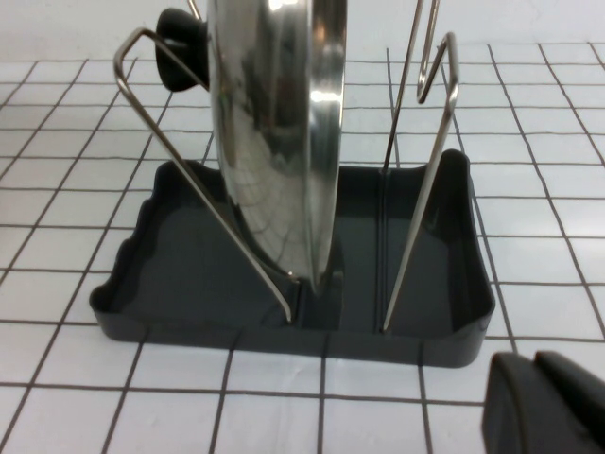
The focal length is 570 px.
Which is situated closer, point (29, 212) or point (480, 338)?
point (480, 338)

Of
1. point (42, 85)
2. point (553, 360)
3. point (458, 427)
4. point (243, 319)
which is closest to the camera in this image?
point (553, 360)

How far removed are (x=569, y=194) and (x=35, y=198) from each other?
1.222ft

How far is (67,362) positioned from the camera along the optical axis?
1.005 ft

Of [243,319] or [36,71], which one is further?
[36,71]

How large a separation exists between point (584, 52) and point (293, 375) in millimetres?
447

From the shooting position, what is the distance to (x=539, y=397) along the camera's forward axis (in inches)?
3.75

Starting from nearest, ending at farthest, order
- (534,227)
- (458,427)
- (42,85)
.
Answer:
(458,427) < (534,227) < (42,85)

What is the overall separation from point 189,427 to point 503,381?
0.204 m

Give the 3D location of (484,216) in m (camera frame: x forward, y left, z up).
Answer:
(0.386, -0.123, 0.016)

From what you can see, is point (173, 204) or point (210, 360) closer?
point (210, 360)

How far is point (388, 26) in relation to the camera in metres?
0.537

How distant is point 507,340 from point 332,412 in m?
0.105

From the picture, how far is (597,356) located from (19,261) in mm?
341

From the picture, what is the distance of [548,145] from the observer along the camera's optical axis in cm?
44.3

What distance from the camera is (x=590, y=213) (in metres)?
0.387

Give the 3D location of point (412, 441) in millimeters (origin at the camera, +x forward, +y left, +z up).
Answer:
(271, -53, -95)

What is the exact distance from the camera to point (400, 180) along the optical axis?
0.379 metres

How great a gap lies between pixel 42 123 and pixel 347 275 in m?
0.298

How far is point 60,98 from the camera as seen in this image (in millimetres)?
505

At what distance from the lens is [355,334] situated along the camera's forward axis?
28.7cm

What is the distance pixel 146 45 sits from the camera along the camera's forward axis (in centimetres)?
57.0

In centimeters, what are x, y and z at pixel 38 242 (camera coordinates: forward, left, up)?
(37.3, 16.9, -0.2)
